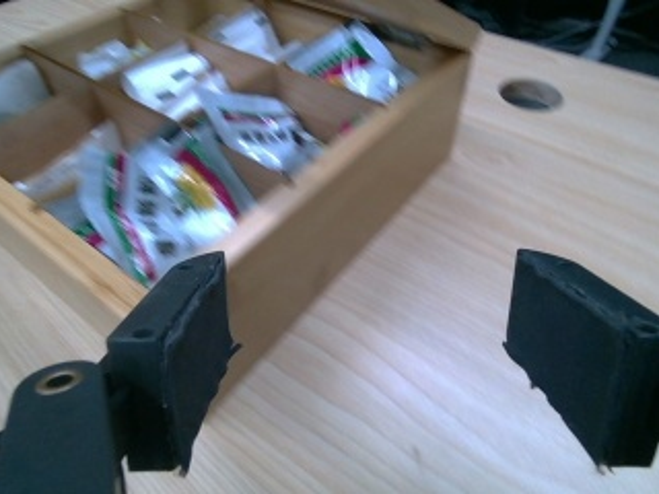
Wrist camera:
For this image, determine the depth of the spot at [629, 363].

6.4 cm

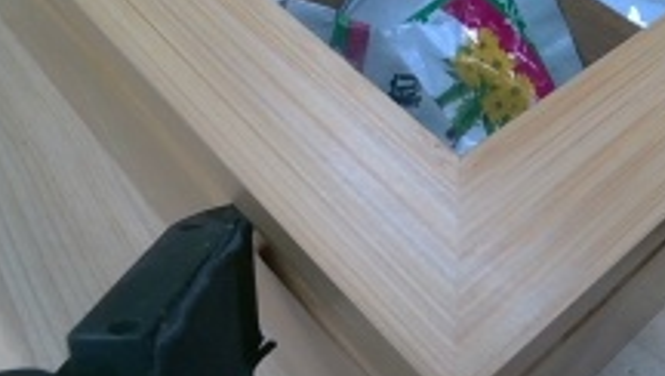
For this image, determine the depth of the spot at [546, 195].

7.9 cm

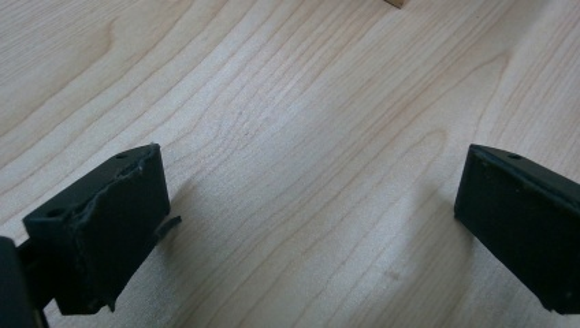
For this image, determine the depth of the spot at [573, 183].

6.2 cm

